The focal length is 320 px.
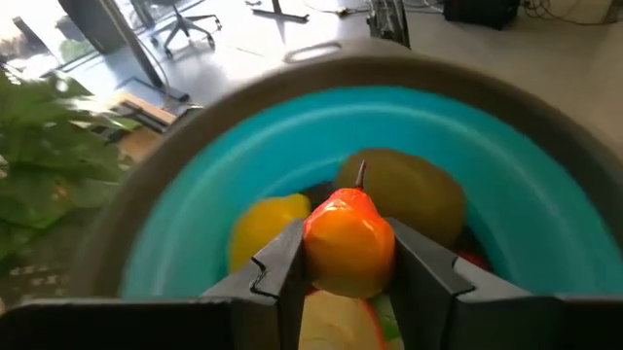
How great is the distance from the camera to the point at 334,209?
3.46 inches

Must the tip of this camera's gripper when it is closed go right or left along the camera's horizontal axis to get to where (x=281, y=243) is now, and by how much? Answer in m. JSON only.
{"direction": "left", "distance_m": 0.020}

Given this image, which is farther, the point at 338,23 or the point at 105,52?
the point at 105,52

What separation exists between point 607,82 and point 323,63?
212.6 cm

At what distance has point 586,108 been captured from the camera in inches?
60.31

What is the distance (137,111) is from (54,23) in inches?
122.62

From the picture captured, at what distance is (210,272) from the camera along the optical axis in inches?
5.95

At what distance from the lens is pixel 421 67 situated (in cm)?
16.1

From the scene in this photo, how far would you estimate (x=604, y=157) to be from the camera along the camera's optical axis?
4.14 inches

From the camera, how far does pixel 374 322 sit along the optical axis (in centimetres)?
11.0

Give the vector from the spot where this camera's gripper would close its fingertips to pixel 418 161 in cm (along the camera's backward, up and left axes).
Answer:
(-4.8, 2.5, -3.9)

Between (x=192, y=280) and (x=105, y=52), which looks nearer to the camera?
(x=192, y=280)

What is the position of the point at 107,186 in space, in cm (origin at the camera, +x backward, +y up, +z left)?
(-24.6, -0.9, 16.6)

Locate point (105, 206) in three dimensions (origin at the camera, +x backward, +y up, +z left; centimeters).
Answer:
(-13.3, -1.3, 9.1)

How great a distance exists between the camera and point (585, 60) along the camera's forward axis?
176.5cm

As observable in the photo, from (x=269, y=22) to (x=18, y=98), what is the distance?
296.9cm

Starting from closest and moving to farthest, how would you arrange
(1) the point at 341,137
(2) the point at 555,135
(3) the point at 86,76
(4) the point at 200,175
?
(2) the point at 555,135 < (4) the point at 200,175 < (1) the point at 341,137 < (3) the point at 86,76

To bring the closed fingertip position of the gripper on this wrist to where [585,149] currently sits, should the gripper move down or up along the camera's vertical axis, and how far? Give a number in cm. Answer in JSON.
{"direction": "up", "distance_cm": 2.8}

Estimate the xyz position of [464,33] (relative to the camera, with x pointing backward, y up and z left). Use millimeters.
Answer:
(-2169, 984, -1020)

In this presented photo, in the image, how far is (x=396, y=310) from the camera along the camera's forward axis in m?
0.09

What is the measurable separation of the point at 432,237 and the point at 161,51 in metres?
3.30

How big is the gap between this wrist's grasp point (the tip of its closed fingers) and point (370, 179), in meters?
0.05

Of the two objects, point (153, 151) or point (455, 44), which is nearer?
point (153, 151)

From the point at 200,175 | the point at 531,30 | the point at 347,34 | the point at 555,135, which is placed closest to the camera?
the point at 555,135

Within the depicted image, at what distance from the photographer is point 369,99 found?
7.02 inches

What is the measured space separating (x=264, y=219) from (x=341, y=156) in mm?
61

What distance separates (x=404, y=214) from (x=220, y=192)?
96 mm
